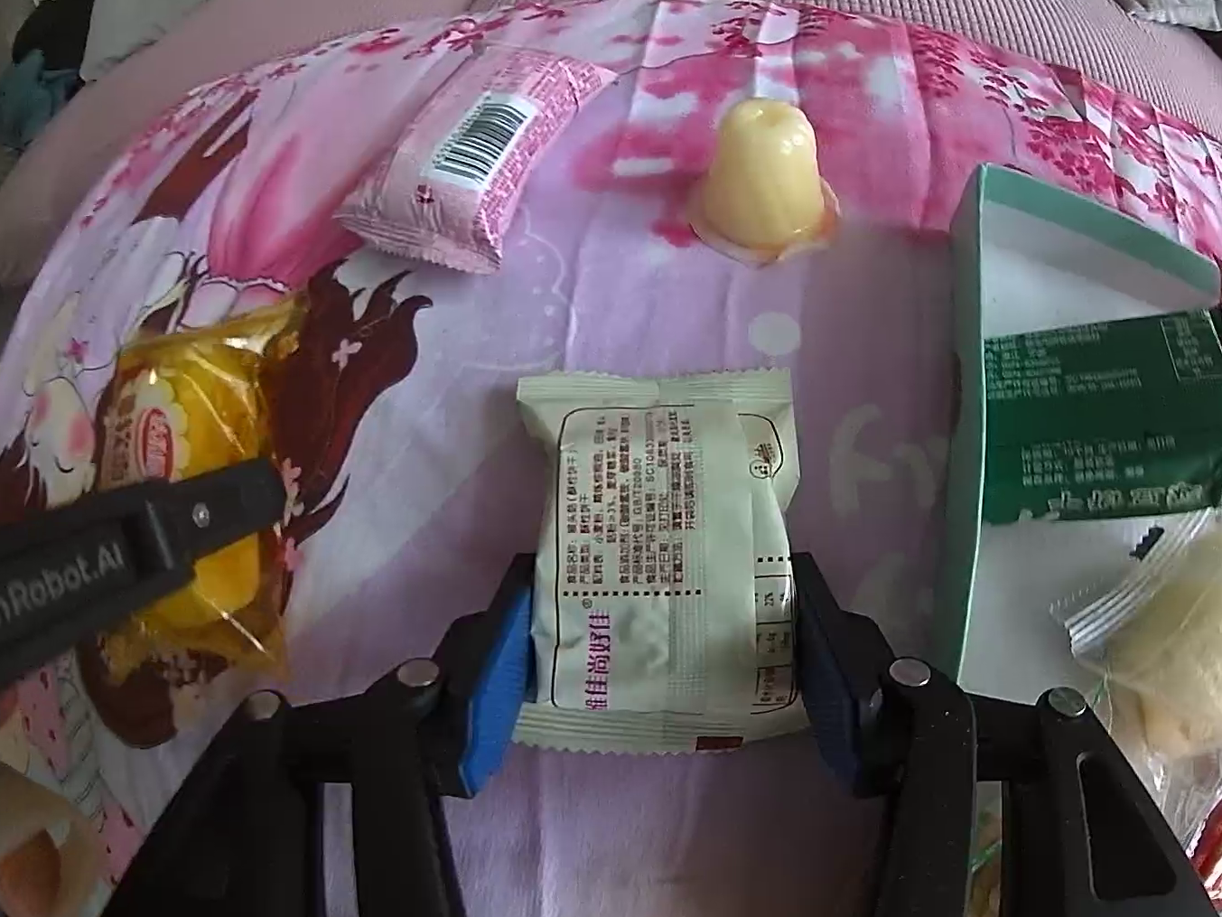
The arm nudges the green packet at x=1115, y=407 directly toward the pale yellow jelly cup. In which image direction does the green packet at x=1115, y=407 move, right or left?
[a] left
[b] right
[a] left
Sweeping a ruler's edge top-to-bottom across the picture, which object does it meet first, the white snack packet at x=660, y=489 or the pale yellow jelly cup?
[a] the white snack packet
[b] the pale yellow jelly cup
[b] the pale yellow jelly cup
From the camera's view, would pushing the pink packet at x=474, y=156 on its right side make it slide toward the green packet at x=1115, y=407?
[a] yes
[b] no
[b] no
In a photo editor, should I drag the pink packet at x=474, y=156 left or right to bring it horizontally closer to the pale yellow jelly cup?
[a] left
[b] right
[b] right
